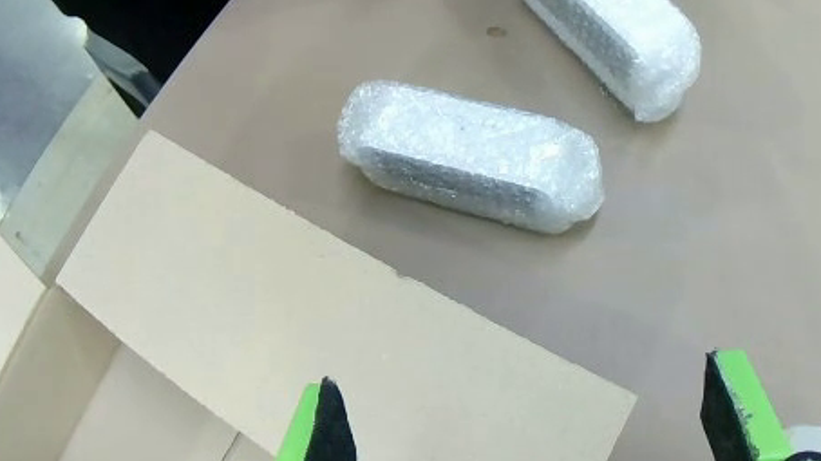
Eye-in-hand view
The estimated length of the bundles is 0.177 meters.
